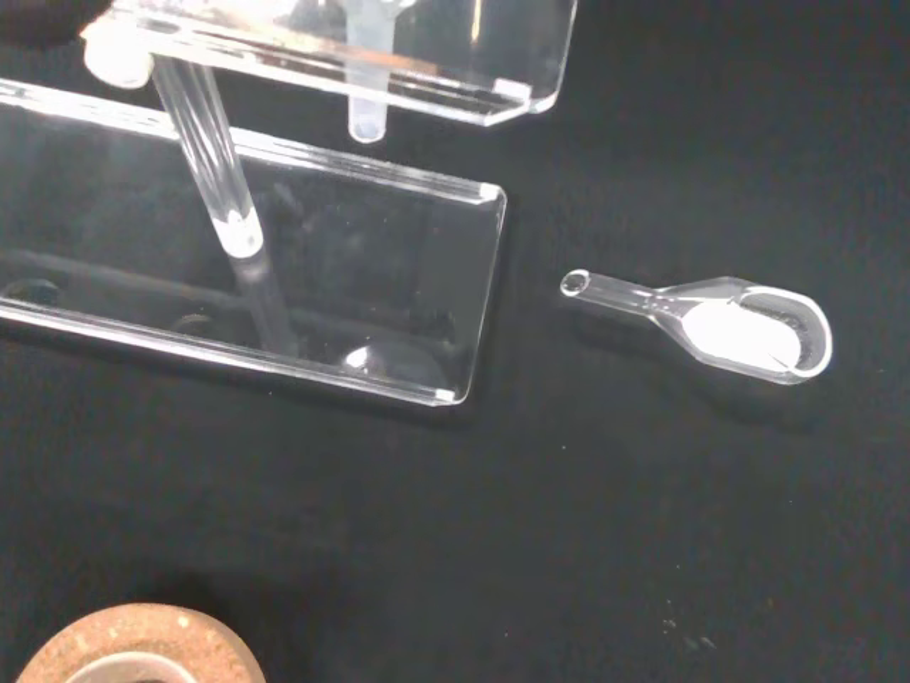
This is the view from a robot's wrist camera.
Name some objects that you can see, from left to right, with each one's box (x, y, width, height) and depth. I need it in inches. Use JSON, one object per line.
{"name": "clear glass weighing funnel", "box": [0, 80, 505, 326], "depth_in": 13.5}
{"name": "clear glass weighing funnel", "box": [87, 0, 489, 125], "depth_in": 6.6}
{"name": "clear glass weighing funnel", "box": [560, 270, 273, 114], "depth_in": 13.5}

